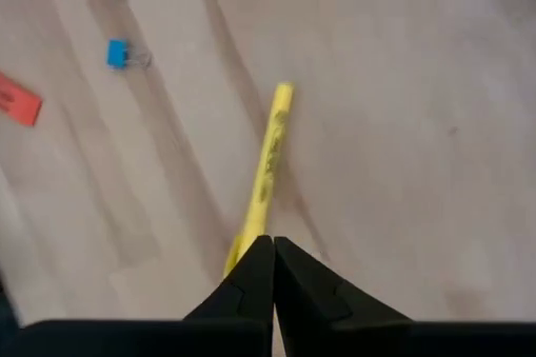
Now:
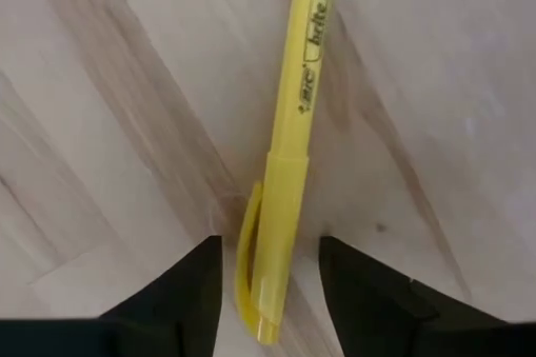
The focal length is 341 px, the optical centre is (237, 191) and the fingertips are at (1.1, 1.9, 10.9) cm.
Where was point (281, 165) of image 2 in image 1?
[250, 224]
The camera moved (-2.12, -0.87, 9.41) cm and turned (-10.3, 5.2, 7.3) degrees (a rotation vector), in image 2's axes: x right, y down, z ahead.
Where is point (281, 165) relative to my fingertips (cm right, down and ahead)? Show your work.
Match in image 1: (250, 224)
Lens distortion: small
With the camera's turn undone = (250, 224) rotated by (10.3, -5.2, -7.3) degrees = (219, 163)
Shift in x = 219 - 281 = -62 px
Pixels from centre = 219 - 237 = -18 px
Depth = (focal length * move right - pixels from centre * move ahead) / shift = (341 * (-2.12) - (-18) * 9.41) / (-62) = (-722.92 - (-169.38)) / (-62) = -553.54 / (-62) = 8.9 cm
Right of the camera = (x - centre x) * depth / focal length = (281 - 237) * 8.9 / 341 = 1.1 cm
Down from the camera = (y - centre y) * depth / focal length = (165 - 191) * 8.9 / 341 = -0.7 cm
Offset = (right, down, depth) - fingertips = (1.1, -0.7, 8.9) - (1.1, 1.9, 10.9) = (0.0, -2.6, -2.0) cm
Between the fingers? no
